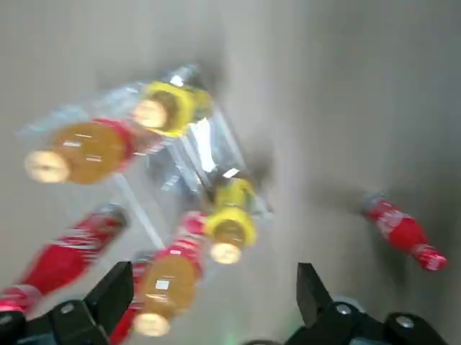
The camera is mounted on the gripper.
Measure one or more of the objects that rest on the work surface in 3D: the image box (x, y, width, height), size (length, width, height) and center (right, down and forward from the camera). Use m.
- red bottle: [364, 194, 83, 77]; [0.046, 0.036, 0.191]; [0.244, 0.075, 0.419] m

